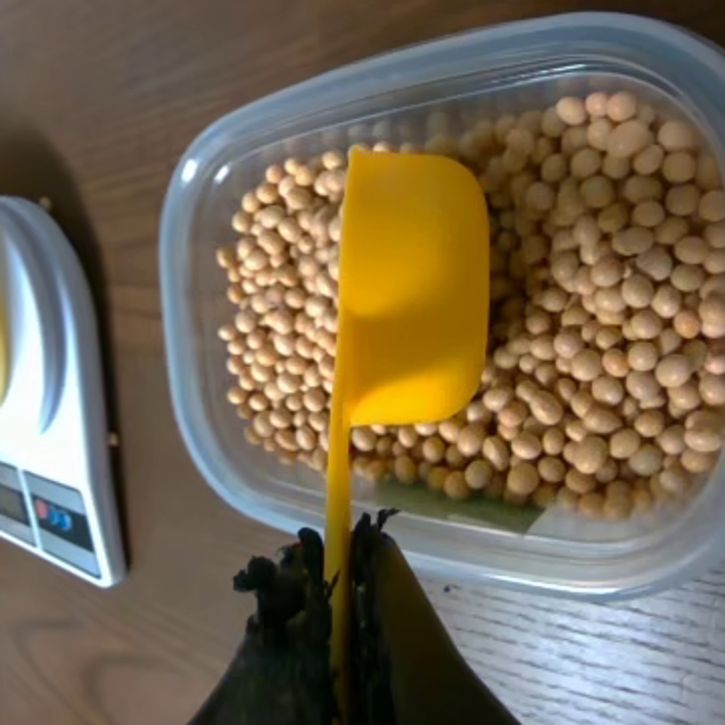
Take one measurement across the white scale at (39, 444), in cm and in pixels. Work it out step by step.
True size ≈ 21.8 cm
Opposite edges: (3, 198), (57, 564)
Apparent size = sqrt((57 - 3)^2 + (564 - 198)^2) = 370 px
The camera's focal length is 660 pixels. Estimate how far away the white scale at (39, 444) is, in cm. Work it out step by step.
Distance from the camera = focal length * true size / apparent size = 660 * 21.8 / 370 = 38.9 cm
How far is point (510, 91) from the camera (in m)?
0.142
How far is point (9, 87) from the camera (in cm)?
38.9
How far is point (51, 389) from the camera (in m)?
0.342
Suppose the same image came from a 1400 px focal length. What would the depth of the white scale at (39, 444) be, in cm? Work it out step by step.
Distance from the camera = focal length * true size / apparent size = 1400 * 21.8 / 370 = 82.5 cm
